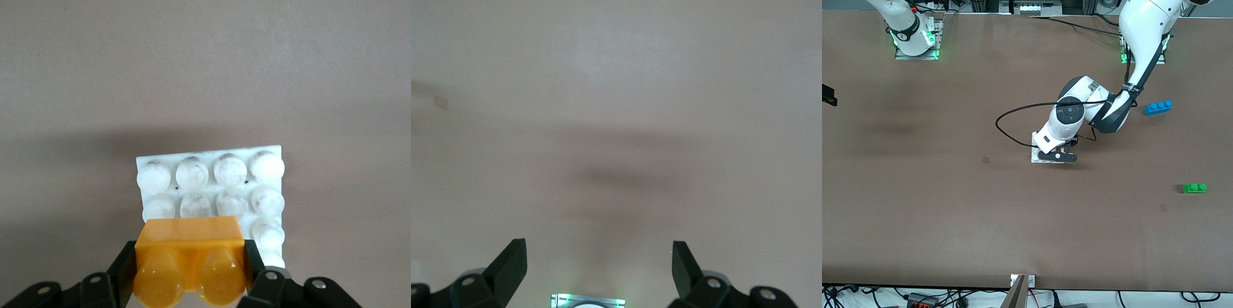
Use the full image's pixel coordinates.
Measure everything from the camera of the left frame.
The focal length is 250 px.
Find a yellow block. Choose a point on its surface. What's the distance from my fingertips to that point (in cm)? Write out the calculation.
Where the fingertips would meet: at (191, 251), depth ≈ 16.4 cm
Yellow block: at (189, 257), depth ≈ 13.5 cm
Forward = object depth - fingertip depth = 13.5 - 16.4 = -2.9 cm
Right of the fingertips ≈ 0.1 cm
Down from the fingertips ≈ -0.7 cm
Straight-line distance = sqrt(forward^2 + right^2 + down^2) = sqrt((-2.9)^2 + 0.1^2 + (-0.7)^2) = 3.0 cm
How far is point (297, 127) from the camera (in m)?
0.214
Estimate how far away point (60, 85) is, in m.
0.199
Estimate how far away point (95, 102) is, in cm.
20.3
